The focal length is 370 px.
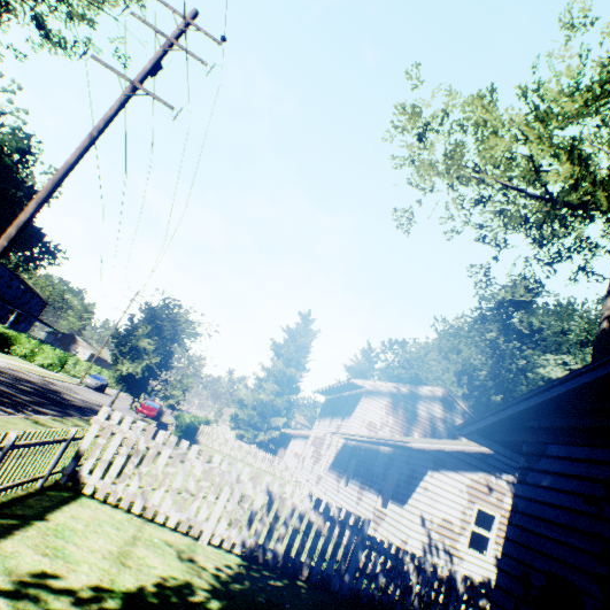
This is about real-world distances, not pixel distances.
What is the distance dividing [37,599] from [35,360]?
150 feet

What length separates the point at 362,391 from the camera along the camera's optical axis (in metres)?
23.7

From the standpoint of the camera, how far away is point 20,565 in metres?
4.94

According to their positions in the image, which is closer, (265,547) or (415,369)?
(265,547)

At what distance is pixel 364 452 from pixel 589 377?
594 inches

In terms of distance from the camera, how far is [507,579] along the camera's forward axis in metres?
5.24

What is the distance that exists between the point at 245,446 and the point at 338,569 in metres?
26.5

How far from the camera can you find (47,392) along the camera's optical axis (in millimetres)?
23418

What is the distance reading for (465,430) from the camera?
711 cm

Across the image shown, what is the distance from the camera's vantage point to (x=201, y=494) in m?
8.84

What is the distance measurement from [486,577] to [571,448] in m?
9.90

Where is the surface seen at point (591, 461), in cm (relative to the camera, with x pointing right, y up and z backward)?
(411, -225, -495)

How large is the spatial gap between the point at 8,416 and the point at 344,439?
54.5 ft

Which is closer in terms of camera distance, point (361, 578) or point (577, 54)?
point (361, 578)

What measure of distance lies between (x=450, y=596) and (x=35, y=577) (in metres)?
9.69

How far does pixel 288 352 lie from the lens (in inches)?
2068

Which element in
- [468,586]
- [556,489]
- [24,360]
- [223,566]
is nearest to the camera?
[556,489]

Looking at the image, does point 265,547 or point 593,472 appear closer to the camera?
point 593,472

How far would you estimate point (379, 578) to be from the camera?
29.6 feet

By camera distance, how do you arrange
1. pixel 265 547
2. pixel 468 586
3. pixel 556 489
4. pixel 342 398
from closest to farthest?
pixel 556 489 < pixel 265 547 < pixel 468 586 < pixel 342 398

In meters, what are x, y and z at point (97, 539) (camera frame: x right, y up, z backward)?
(-3.76, -4.29, -6.60)

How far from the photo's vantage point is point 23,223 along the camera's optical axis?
7950mm

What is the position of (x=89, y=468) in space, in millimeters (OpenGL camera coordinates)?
(-5004, -3837, -8566)
